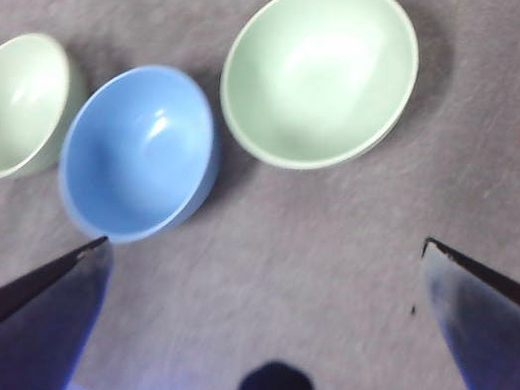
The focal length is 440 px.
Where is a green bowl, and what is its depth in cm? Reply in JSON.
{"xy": [319, 74], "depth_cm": 35.6}
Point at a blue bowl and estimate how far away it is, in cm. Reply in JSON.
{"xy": [139, 161], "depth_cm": 40.9}
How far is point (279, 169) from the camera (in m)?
0.36
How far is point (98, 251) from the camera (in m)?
0.12
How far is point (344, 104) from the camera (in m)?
0.34
